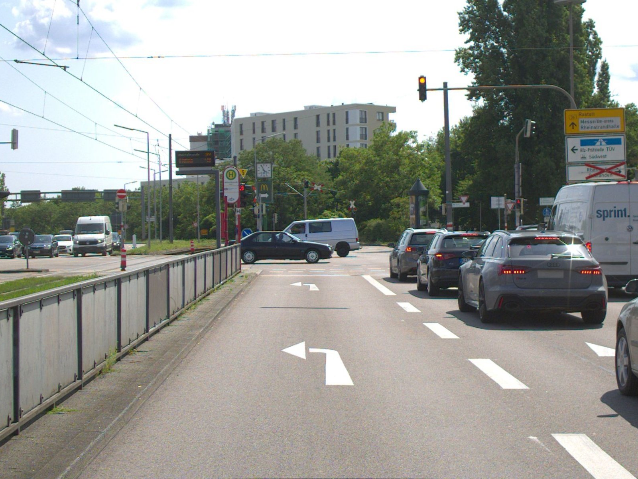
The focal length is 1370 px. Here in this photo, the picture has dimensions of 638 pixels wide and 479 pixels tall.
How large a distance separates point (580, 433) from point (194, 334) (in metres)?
8.11

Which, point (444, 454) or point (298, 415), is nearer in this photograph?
point (444, 454)

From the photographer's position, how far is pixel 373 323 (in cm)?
2061

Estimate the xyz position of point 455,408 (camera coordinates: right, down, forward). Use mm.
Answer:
(1137, 1396, 11396)

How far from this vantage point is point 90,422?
32.1 feet

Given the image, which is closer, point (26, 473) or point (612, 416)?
point (26, 473)

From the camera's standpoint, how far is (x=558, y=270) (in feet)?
68.8

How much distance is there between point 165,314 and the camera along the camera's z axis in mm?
17687

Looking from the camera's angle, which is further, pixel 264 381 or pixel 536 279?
pixel 536 279

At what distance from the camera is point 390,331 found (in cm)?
1897

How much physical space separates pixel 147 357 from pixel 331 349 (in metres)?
2.76

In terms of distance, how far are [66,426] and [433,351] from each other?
7473 millimetres

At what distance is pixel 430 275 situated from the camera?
32781 millimetres

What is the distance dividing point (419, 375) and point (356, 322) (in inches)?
272

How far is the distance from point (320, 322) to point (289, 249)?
36.2 m

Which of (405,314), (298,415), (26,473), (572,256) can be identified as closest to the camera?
(26,473)

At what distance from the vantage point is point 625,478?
327 inches

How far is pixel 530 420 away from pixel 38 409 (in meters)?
3.78

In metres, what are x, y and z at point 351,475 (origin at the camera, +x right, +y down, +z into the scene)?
(0.20, 1.45, 8.48)

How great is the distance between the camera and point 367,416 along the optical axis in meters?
11.1

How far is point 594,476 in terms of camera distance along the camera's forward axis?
8.29 metres

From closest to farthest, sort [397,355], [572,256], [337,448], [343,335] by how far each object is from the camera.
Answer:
1. [337,448]
2. [397,355]
3. [343,335]
4. [572,256]

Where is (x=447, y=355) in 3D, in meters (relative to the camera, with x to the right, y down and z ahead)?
(1.51, 1.35, 16.01)
